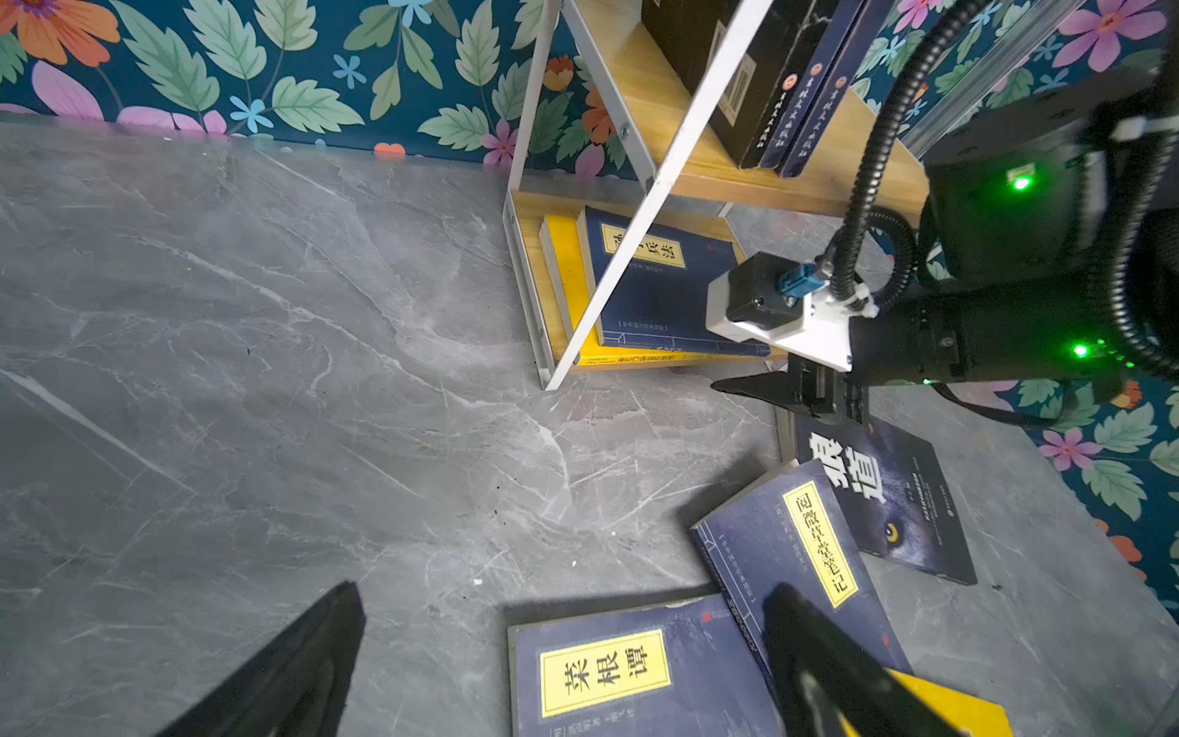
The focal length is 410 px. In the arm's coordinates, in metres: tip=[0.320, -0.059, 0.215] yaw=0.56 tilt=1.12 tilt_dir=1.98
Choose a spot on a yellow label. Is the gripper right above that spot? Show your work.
Yellow label: pixel (591, 674)
Where the gripper would land: (466, 658)
Error right in the picture ≈ 0.076 m
Error up in the picture ≈ -0.007 m
Picture right, in the arm's axes = (cos(yaw), sin(yaw)) = (cos(0.56), sin(0.56)) = (0.847, 0.531)
Picture up, in the arm's axes = (-sin(yaw), cos(yaw)) = (-0.531, 0.847)
Move = error right × picture right + error up × picture up = 0.076 × (0.847, 0.531) + (-0.007) × (-0.531, 0.847) = (0.068, 0.034) m
New position = tip + move = (0.320, -0.059) + (0.068, 0.034) = (0.388, -0.025) m
Distance to move = √(0.068² + 0.034²) = 0.076 m
Lined up (within 0.02 m)? 0.076 ≥ 0.02, so no
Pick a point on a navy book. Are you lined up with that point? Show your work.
Navy book: pixel (657, 669)
Where the gripper would land: (466, 658)
Error right in the picture ≈ 0.124 m
Error up in the picture ≈ -0.003 m
Picture right, in the arm's axes = (cos(yaw), sin(yaw)) = (cos(0.56), sin(0.56)) = (0.847, 0.531)
Picture up, in the arm's axes = (-sin(yaw), cos(yaw)) = (-0.531, 0.847)
Move = error right × picture right + error up × picture up = 0.124 × (0.847, 0.531) + (-0.003) × (-0.531, 0.847) = (0.107, 0.063) m
New position = tip + move = (0.320, -0.059) + (0.107, 0.063) = (0.427, 0.004) m
Distance to move = √(0.107² + 0.063²) = 0.124 m
Lined up (within 0.02 m)? 0.124 ≥ 0.02, so no
